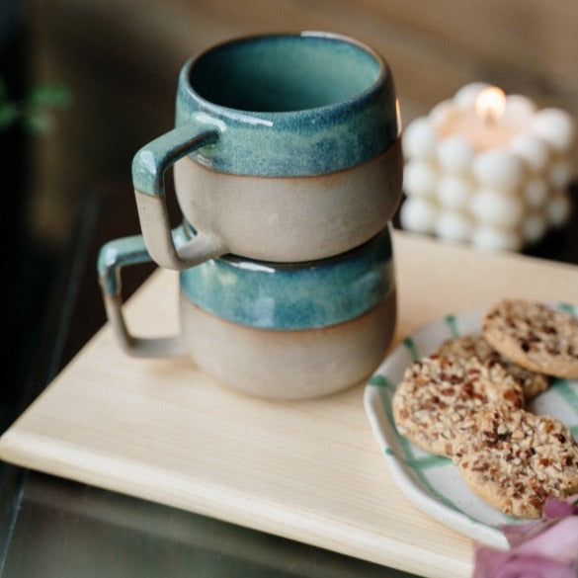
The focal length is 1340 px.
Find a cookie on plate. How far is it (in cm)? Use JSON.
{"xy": [448, 398], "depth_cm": 51.9}
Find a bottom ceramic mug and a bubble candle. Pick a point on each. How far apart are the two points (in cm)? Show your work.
Bottom ceramic mug: at (271, 318), depth ≈ 51.9 cm
Bubble candle: at (487, 170), depth ≈ 65.1 cm
Gap in the image plane ≈ 12.4 cm
Depth gap = 65.1 − 51.9 = 13.2 cm
Straight-line distance = √(gap in the image plane² + depth gap²) = √(12.4² + 13.2²) = 18.1 cm
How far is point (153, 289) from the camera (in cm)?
62.7
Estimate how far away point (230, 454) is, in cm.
52.2
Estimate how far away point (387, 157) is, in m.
0.504
